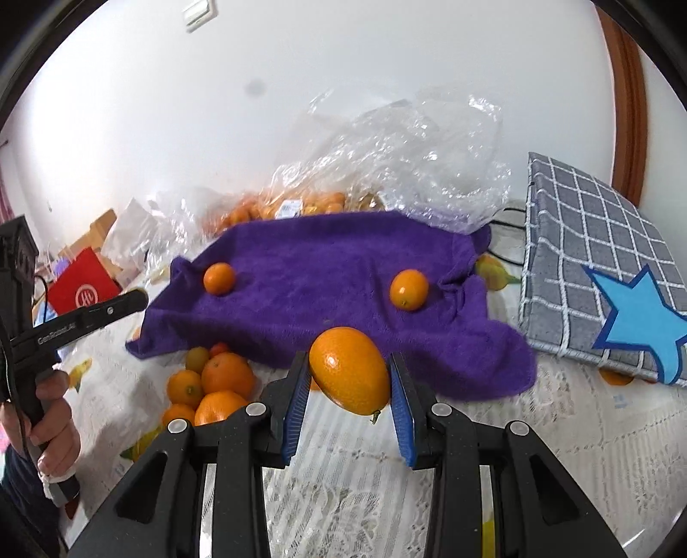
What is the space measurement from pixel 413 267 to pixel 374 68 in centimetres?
35.6

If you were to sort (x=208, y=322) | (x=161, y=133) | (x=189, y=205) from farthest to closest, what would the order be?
(x=161, y=133), (x=189, y=205), (x=208, y=322)

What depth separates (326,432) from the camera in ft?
0.494

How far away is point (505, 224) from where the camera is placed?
0.309 metres

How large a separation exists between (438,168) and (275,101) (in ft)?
1.113

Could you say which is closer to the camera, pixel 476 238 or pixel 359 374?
pixel 359 374

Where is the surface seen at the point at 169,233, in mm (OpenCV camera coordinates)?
(-340, -112, 410)

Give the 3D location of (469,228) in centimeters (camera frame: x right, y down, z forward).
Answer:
(12.4, -6.5, 24.6)

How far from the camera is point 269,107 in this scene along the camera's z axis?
1.328 feet

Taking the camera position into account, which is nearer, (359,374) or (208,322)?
(359,374)

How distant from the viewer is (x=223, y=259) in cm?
34.7

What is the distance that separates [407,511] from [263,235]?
36.8cm

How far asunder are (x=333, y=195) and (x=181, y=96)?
472mm

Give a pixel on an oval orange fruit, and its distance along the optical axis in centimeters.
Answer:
(350, 376), 10.1 centimeters

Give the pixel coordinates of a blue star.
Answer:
(601, 279)

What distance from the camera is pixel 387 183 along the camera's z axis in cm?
33.2

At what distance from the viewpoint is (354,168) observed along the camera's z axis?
1.329ft

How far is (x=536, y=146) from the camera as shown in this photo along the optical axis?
12.97 inches

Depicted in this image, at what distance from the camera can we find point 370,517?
0.102 metres
